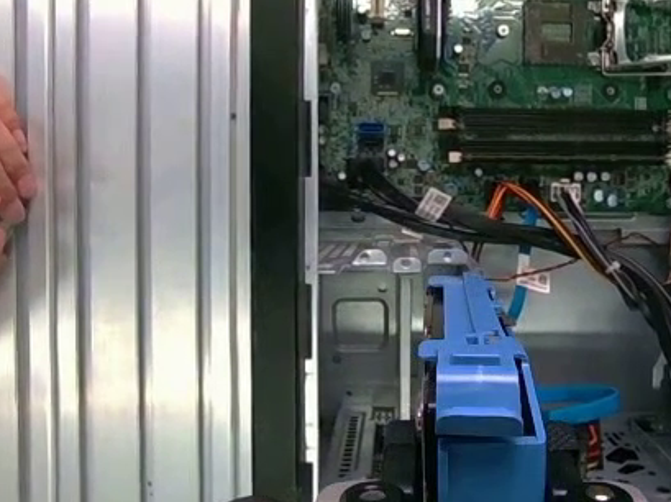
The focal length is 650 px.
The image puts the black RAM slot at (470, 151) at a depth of 16.2 in.
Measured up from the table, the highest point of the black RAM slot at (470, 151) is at 1.2 in.
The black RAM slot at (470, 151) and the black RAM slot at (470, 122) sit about 0.8 in from each other.
